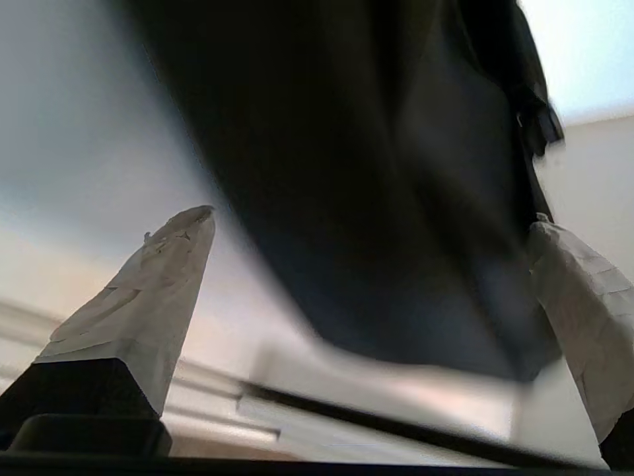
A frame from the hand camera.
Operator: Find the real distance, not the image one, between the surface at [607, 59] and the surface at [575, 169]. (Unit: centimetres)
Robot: 15.5
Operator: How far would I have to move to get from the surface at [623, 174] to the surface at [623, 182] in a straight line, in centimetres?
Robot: 1.2
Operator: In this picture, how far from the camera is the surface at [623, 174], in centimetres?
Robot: 58.2
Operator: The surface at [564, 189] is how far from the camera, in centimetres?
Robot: 62.5
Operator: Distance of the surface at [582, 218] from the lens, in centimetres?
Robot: 58.8
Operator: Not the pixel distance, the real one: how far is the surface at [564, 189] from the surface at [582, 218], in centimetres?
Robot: 5.8
